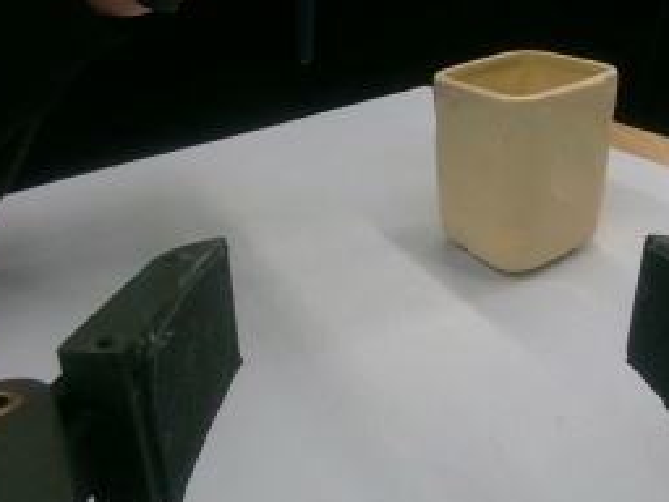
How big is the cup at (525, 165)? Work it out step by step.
Physical size ≈ 14.2 cm
Opposite edges: (525, 50), (525, 270)
Size in the image = 270 − 50 = 220 px
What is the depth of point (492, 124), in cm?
29.7
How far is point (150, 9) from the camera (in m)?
0.328
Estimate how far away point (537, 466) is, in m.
0.232
